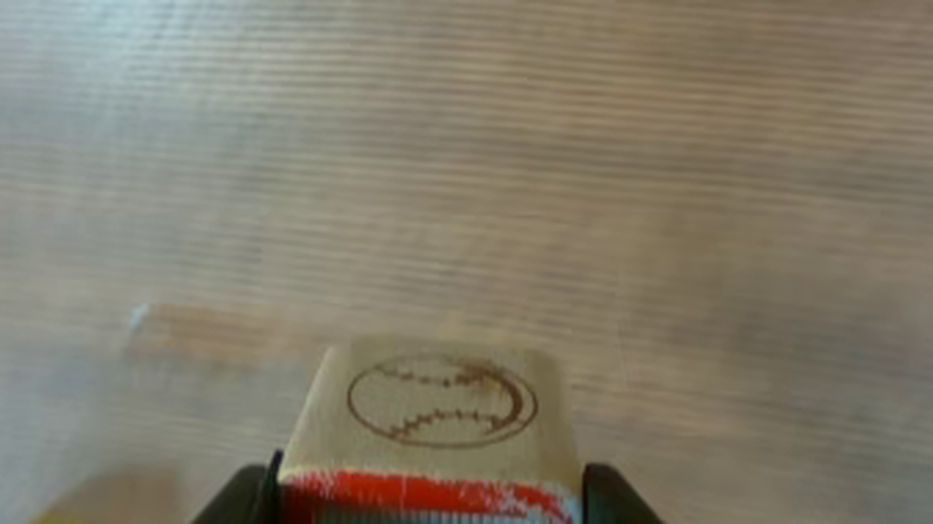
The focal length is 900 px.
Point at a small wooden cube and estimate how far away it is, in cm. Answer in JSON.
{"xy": [429, 467], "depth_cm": 8.4}
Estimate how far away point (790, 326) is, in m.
0.18
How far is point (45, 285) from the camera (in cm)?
21.4
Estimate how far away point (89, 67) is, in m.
0.20
